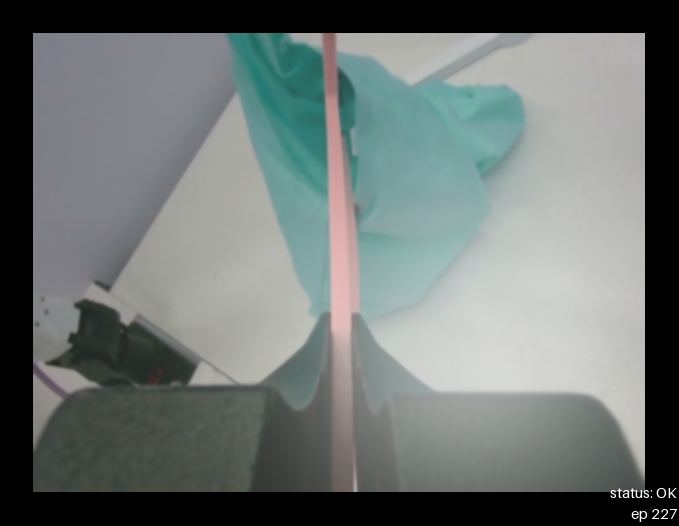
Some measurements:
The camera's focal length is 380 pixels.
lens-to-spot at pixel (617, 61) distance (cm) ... 45.0
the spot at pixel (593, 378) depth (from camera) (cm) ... 32.9
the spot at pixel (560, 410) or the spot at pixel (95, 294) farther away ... spot at pixel (95, 294)
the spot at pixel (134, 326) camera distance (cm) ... 63.5
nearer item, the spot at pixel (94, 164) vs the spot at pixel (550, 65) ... spot at pixel (550, 65)
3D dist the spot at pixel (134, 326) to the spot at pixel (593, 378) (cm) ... 65.5
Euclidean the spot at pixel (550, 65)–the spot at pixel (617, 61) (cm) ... 7.3
